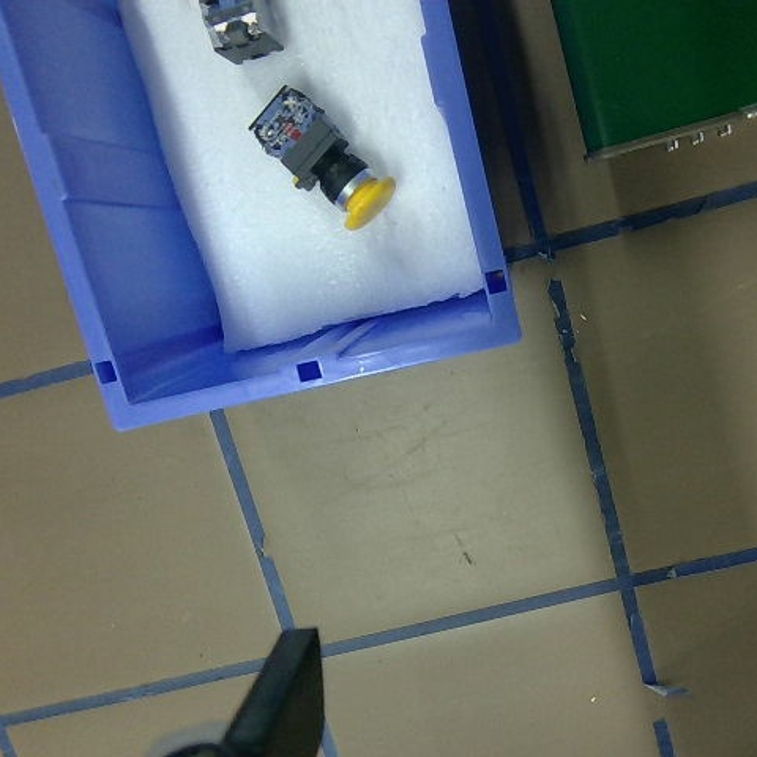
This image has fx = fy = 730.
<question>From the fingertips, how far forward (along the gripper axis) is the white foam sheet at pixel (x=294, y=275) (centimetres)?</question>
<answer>About 29.4 centimetres.</answer>
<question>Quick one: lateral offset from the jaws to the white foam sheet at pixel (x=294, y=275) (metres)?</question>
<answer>0.129 metres left.</answer>
